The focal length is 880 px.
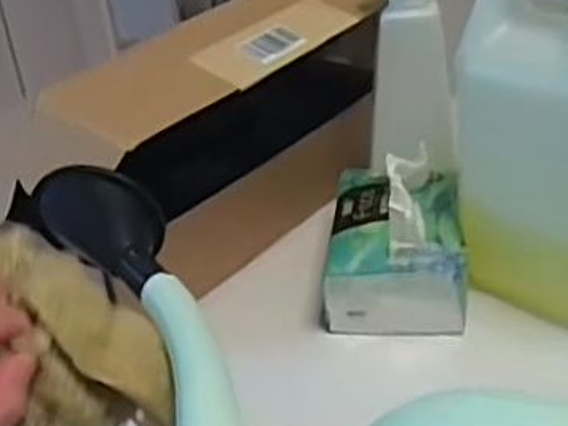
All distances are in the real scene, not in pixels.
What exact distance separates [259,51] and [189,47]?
1.96 inches

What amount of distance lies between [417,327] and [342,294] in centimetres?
5.9

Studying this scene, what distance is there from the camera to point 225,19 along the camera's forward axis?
2.176 feet

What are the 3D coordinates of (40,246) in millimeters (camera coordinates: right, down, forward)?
(-128, 18, 465)

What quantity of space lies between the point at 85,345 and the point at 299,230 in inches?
15.01

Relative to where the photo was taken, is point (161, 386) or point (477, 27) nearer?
point (161, 386)

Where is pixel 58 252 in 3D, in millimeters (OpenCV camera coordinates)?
(-119, 21, 465)

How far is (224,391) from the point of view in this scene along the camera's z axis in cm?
39.2

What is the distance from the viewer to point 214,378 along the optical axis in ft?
1.295

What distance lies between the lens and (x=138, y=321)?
435 mm

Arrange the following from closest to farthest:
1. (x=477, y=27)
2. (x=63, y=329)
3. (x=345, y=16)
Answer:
(x=63, y=329)
(x=477, y=27)
(x=345, y=16)

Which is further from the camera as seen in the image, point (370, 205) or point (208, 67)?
point (370, 205)

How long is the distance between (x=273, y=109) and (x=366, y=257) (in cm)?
34.9

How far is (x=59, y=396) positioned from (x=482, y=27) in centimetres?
37.2

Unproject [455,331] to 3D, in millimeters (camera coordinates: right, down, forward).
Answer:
(122, 84, 629)

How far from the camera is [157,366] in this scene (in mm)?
418

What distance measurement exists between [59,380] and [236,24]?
34.1 centimetres

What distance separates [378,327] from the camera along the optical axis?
25.10 inches

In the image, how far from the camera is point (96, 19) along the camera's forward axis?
7.890ft

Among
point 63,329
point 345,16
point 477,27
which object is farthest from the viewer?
point 345,16

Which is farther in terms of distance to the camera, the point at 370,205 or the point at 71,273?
the point at 370,205

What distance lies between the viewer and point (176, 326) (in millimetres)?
420

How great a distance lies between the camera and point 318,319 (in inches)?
26.09
